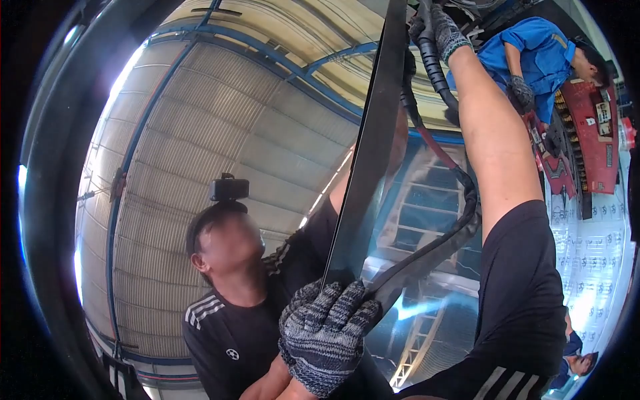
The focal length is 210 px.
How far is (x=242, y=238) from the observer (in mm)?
415

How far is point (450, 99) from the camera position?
0.993 feet

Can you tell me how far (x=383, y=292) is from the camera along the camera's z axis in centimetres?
28.9

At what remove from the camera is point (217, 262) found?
1.241ft

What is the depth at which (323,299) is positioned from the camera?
231 mm

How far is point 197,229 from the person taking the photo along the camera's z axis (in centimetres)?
36.1

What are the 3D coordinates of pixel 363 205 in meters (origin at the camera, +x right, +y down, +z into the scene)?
(0.042, 0.015, 0.278)

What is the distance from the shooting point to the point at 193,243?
1.195ft

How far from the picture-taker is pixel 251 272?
0.424 metres

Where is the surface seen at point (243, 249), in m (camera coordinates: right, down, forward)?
(-0.193, 0.120, 0.402)

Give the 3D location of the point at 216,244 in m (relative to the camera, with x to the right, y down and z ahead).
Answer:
(-0.247, 0.105, 0.375)

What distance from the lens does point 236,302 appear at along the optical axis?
0.400 meters
